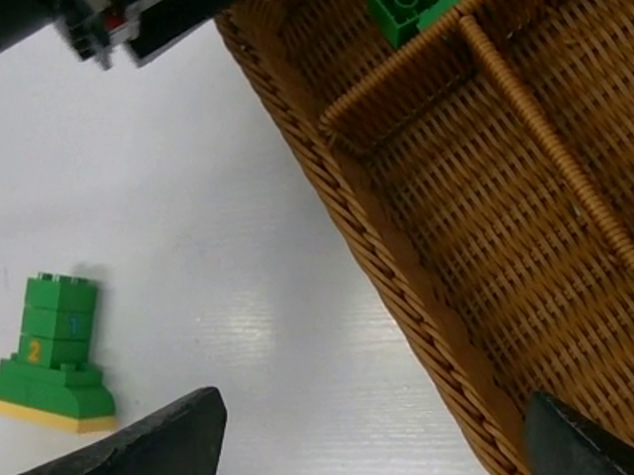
To slide the green lego at pixel 48,383 toward the centre of the photo, which side of it should I push, right or left? Answer: Left
Does a rightward nudge carry the green lego at pixel 48,383 toward the centre or away from the centre of the image? Answer: Toward the centre
